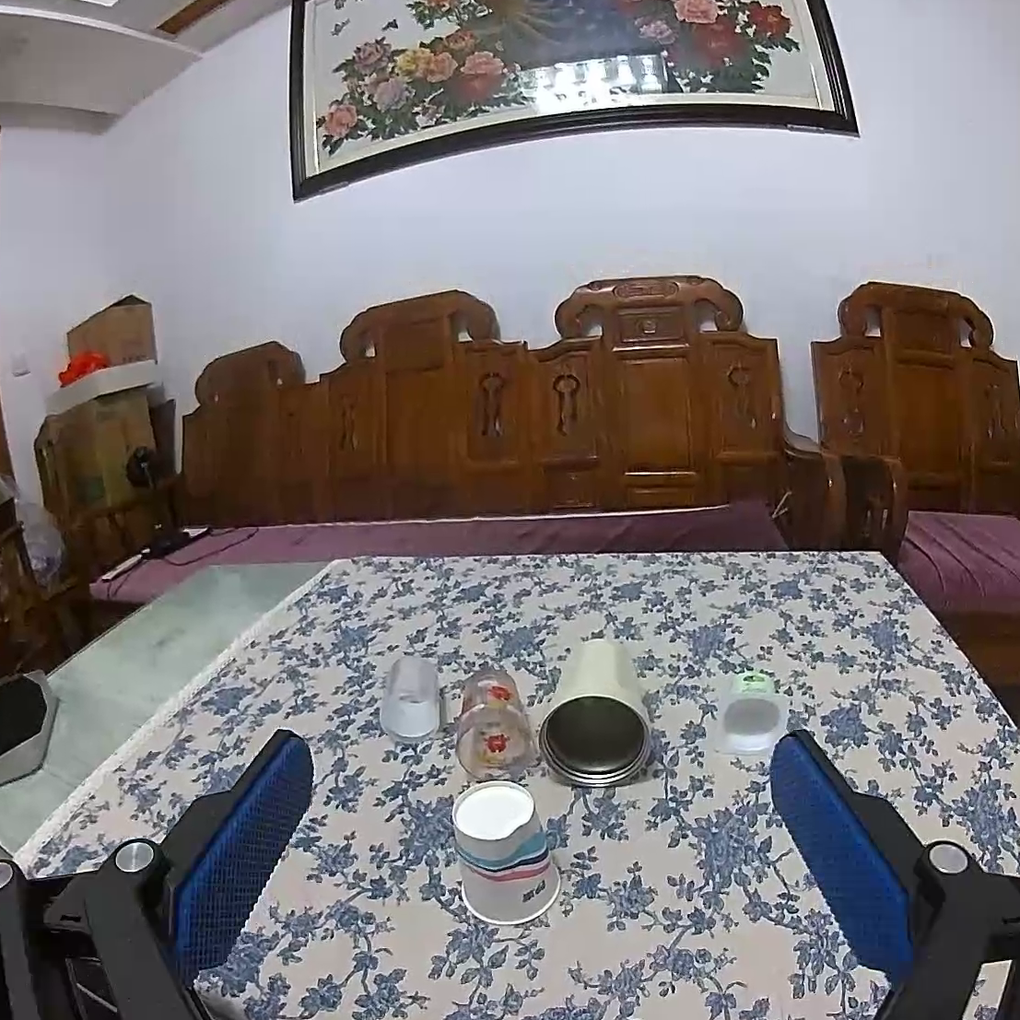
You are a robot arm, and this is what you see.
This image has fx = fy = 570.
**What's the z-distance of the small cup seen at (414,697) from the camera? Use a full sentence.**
The small cup seen at (414,697) has a depth from the camera of 54.0 cm.

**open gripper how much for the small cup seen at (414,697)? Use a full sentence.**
A grasp on the small cup seen at (414,697) requires a jaw opening of about 5.7 cm.

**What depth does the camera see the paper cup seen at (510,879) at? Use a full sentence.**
Relative to the camera, the paper cup seen at (510,879) sits at a depth of 32.7 cm.

